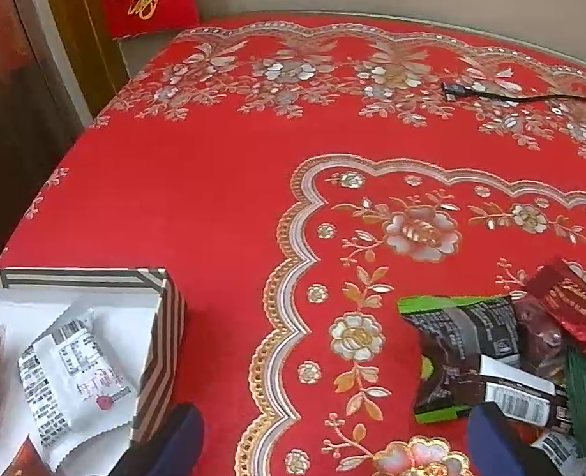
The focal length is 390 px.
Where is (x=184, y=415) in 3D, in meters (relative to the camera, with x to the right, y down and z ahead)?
(-0.031, 0.048, 0.098)

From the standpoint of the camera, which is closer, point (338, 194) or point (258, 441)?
point (258, 441)

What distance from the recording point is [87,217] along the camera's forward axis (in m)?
0.263

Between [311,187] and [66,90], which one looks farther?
[66,90]

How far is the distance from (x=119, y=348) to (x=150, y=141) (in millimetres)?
185

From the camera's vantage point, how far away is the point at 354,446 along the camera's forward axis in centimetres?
15.8

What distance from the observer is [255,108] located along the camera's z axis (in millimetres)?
325

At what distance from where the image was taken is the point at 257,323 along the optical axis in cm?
20.1

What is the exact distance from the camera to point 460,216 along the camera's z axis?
9.37 inches

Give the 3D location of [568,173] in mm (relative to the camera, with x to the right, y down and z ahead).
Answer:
(225, -63, 266)

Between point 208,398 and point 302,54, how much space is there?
1.152 feet

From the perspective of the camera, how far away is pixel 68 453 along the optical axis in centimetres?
14.5

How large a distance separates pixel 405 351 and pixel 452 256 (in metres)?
0.069

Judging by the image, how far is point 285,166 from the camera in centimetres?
27.4

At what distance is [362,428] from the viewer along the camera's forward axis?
163mm

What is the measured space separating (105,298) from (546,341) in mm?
222

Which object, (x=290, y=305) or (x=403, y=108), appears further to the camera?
(x=403, y=108)

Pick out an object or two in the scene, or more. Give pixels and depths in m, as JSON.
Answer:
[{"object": "striped box", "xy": [161, 347], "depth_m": 0.167}, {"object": "red floral worktop", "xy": [212, 194], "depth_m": 0.262}]
